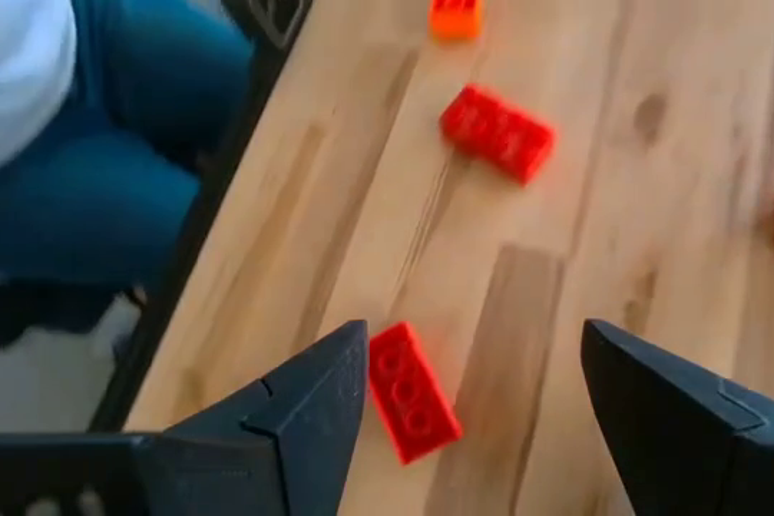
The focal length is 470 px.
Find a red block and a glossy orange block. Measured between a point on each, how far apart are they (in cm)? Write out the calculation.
Red block: pixel (416, 413), depth ≈ 22.8 cm
Glossy orange block: pixel (450, 30), depth ≈ 30.7 cm
Difference across the image ≈ 22.8 cm
Depth difference = 30.7 - 22.8 = 7.9 cm
Total distance = √(difference across the image² + depth difference²) = √(22.8² + 7.9²) = 24.1 cm
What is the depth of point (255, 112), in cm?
31.6
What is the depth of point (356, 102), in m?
0.310
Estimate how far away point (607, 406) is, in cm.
9.8
